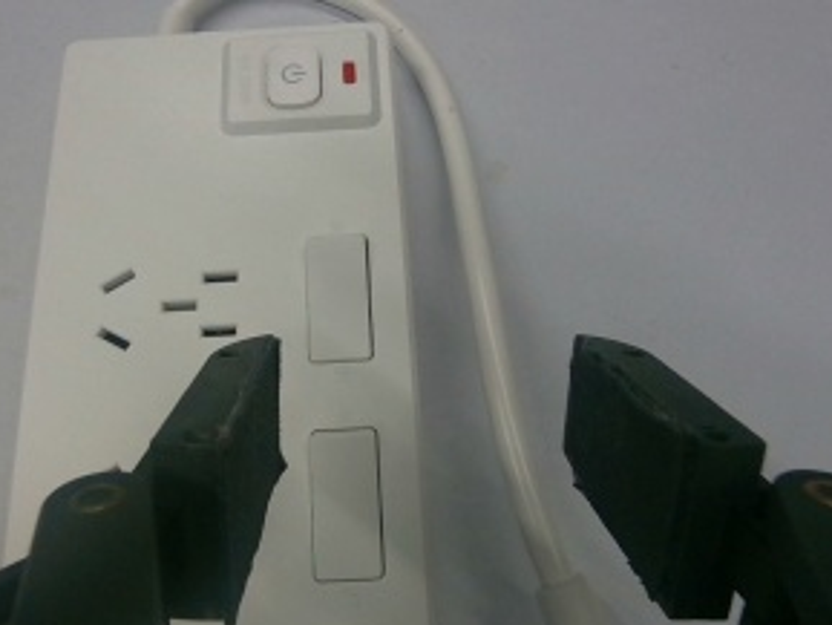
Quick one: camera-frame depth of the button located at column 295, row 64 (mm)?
Somewhere near 154 mm.
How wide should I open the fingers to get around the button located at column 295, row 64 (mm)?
Just about 13 mm.
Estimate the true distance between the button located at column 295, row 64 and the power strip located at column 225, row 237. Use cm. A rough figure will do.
Somewhere around 5 cm.
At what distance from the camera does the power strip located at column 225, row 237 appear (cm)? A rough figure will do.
Estimated at 14 cm.
